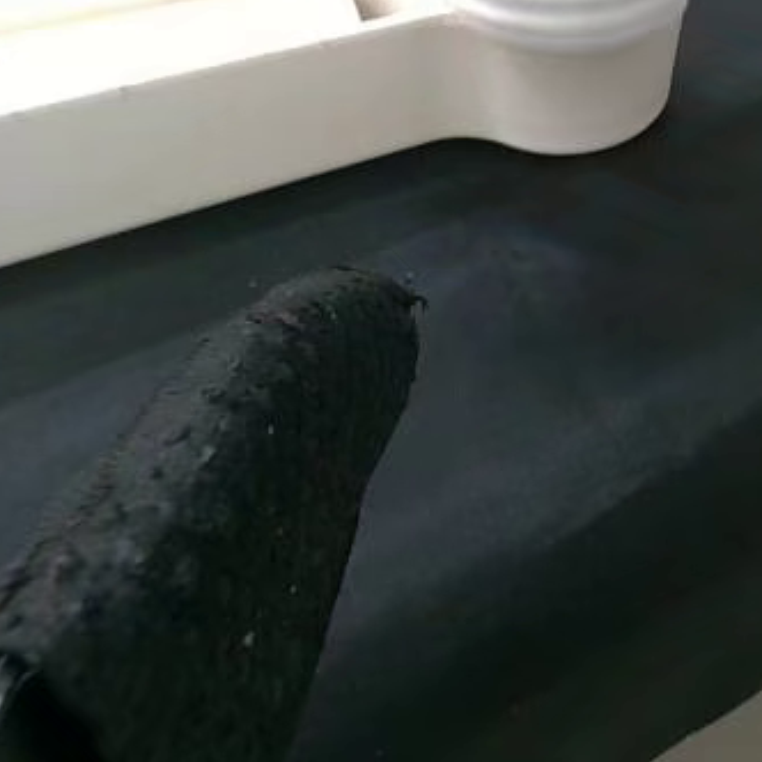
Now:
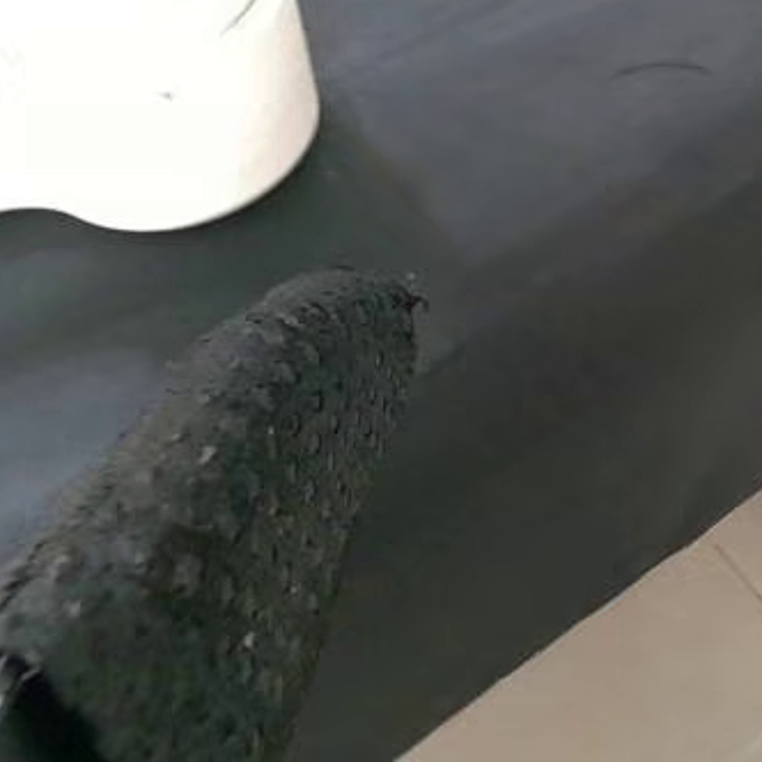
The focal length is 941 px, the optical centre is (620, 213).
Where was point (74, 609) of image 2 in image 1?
on the gripper
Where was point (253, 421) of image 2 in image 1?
on the gripper
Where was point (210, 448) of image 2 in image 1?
on the gripper
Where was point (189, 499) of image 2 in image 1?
on the gripper
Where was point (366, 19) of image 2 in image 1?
hidden
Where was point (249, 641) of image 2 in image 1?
on the gripper
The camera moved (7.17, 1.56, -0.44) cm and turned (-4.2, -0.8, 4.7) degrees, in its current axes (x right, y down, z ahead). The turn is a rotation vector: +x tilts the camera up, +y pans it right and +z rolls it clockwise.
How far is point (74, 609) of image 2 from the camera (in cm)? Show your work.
Match in image 1: it moves with the camera, so can't triangulate
Depth ≈ 5.3 cm
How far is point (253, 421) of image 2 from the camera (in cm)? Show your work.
Match in image 1: it moves with the camera, so can't triangulate
Depth ≈ 6.8 cm
